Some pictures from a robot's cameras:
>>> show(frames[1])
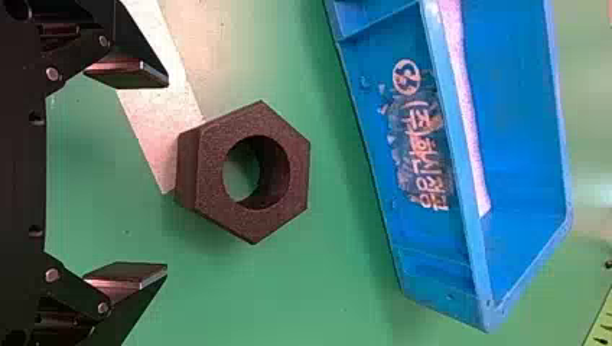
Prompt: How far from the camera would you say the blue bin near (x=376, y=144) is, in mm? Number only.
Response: 317

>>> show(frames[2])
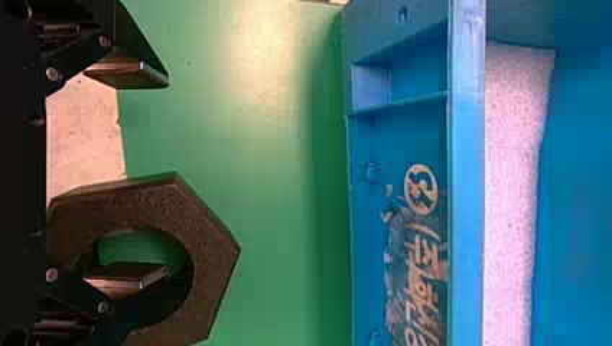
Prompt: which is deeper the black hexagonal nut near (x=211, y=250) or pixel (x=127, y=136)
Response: pixel (x=127, y=136)

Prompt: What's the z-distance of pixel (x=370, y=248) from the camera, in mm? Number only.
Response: 228

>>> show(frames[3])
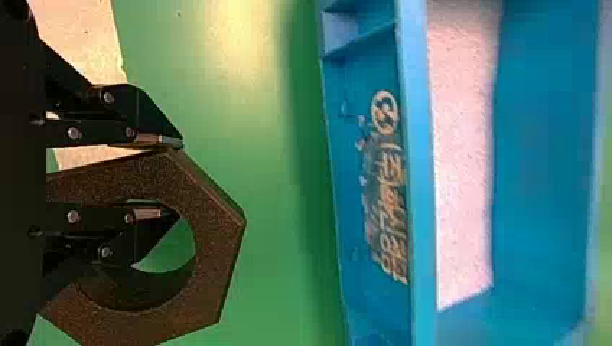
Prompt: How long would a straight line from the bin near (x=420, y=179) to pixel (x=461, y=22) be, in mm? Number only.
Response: 208

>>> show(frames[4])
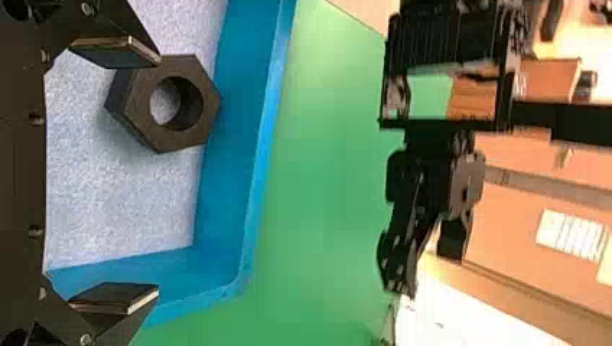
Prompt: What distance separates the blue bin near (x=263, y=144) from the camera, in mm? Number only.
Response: 313

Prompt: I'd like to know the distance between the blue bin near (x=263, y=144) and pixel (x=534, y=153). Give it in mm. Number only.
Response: 2312

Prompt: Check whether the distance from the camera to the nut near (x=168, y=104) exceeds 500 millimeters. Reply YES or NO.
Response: NO

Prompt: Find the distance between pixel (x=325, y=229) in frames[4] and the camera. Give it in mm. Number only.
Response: 608

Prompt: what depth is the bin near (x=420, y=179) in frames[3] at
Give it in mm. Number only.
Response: 189

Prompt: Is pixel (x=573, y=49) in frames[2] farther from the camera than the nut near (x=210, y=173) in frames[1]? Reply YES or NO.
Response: YES

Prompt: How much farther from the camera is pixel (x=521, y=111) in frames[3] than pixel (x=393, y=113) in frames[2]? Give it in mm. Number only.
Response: 127

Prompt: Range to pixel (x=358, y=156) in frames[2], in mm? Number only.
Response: 224

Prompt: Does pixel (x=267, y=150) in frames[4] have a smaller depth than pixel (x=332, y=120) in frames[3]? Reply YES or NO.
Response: NO

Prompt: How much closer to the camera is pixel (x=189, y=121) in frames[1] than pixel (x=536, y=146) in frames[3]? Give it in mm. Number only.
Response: 84

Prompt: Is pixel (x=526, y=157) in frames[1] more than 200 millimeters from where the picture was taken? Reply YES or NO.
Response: YES

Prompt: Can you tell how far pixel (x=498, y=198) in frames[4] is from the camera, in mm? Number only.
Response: 2095

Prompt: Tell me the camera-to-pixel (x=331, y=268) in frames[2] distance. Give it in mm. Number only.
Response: 236

